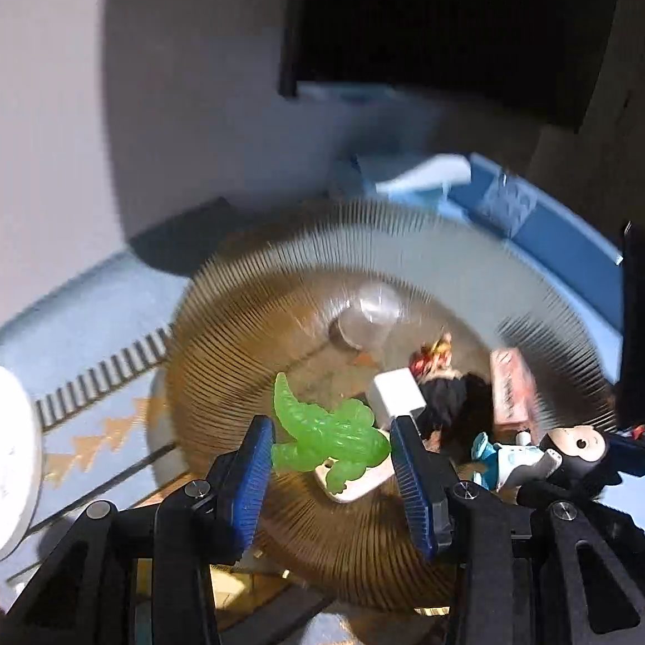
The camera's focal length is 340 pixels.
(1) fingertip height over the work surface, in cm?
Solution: The fingertips are 8.0 centimeters off the work surface.
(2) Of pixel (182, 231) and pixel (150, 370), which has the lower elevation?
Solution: Of pixel (182, 231) and pixel (150, 370), pixel (150, 370) is lower.
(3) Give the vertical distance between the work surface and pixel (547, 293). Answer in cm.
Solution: Pixel (547, 293) is 7.1 centimeters above the work surface.
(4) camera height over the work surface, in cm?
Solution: The lens's height over the work surface is 20.3 centimeters.
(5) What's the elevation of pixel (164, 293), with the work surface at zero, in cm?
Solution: Relative to the work surface, the height of pixel (164, 293) is 0.0 centimeters.
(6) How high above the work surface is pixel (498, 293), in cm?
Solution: Pixel (498, 293) is 4.1 centimeters above the work surface.
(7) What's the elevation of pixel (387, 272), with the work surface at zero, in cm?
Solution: Relative to the work surface, the height of pixel (387, 272) is 1.9 centimeters.
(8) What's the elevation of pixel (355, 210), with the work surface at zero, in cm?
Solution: Pixel (355, 210) is 7.0 centimeters above the work surface.
